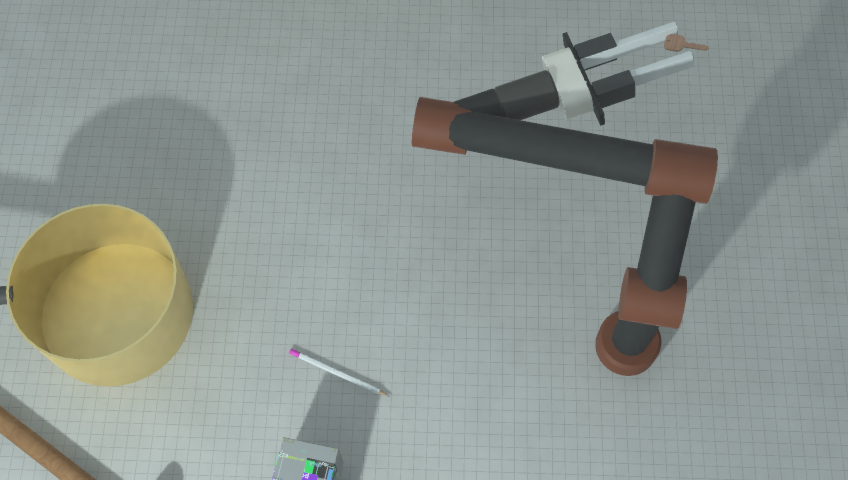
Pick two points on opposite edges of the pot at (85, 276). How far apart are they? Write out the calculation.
True size ≈ 22.6 cm
Edge pixels: (37, 228), (169, 360)
Apparent size = sqrt((169 - 37)^2 + (360 - 228)^2) = 187 px
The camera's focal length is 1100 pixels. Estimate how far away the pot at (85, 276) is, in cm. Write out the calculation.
Depth = focal length * true size / apparent size = 1100 * 22.6 / 187 = 132.9 cm
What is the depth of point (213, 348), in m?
1.38
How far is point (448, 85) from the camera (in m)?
1.53
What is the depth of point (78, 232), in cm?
137.7
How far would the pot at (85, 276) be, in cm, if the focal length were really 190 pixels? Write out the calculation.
Depth = focal length * true size / apparent size = 190 * 22.6 / 187 = 23.0 cm
